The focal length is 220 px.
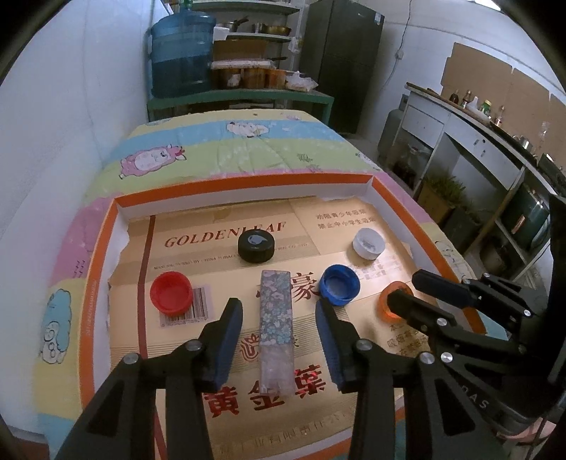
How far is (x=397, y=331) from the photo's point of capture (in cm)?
14.6

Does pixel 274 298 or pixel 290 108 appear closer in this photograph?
pixel 274 298

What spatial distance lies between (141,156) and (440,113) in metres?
1.35

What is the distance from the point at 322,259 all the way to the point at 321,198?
0.299 ft

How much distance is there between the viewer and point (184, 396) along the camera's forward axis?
5.1cm

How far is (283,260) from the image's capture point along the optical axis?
17.5 centimetres

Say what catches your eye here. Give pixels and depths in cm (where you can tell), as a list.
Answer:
- dark fridge (341, 59)
- floral block (275, 318): 12.3 cm
- pale counter (470, 134)
- big blue water jug (182, 57)
- cardboard tray (353, 226)

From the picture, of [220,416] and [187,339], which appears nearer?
[220,416]

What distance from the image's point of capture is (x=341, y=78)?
4.798 ft

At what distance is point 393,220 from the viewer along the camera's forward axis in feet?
0.73

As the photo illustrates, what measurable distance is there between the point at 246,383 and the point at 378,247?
0.514 feet

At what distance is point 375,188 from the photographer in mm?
244

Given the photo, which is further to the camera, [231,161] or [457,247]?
[457,247]

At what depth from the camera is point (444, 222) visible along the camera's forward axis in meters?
1.00

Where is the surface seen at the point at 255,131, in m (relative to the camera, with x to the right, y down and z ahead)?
(-0.049, -0.228, 0.385)

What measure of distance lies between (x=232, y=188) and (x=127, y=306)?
0.476ft

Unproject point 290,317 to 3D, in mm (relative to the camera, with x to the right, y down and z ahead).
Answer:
(6, 42, 125)

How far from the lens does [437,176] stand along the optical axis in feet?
3.42
